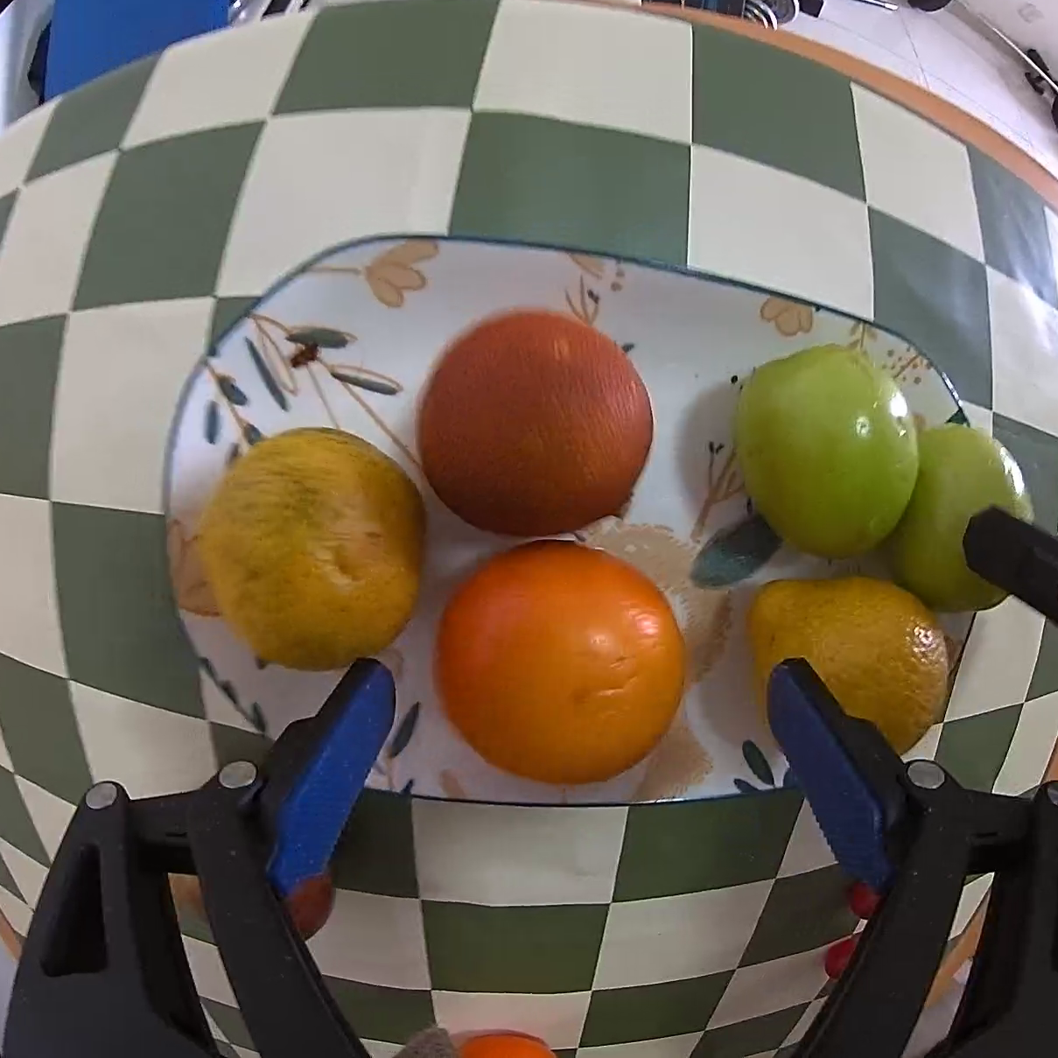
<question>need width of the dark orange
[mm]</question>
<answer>53mm.</answer>
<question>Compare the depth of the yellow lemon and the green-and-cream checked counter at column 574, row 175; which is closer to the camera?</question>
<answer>The yellow lemon.</answer>
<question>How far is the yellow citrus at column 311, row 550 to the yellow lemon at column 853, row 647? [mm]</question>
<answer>133mm.</answer>
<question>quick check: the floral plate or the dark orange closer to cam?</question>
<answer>The dark orange.</answer>
